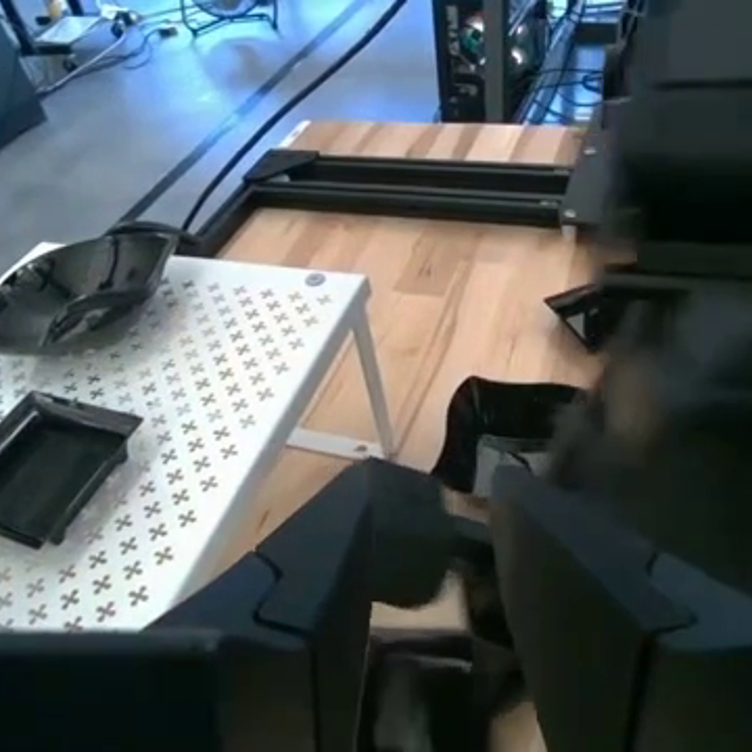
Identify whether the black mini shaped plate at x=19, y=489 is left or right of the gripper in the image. left
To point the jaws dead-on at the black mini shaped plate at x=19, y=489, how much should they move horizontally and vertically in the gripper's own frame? 14.5 cm to the left, 7.0 cm down
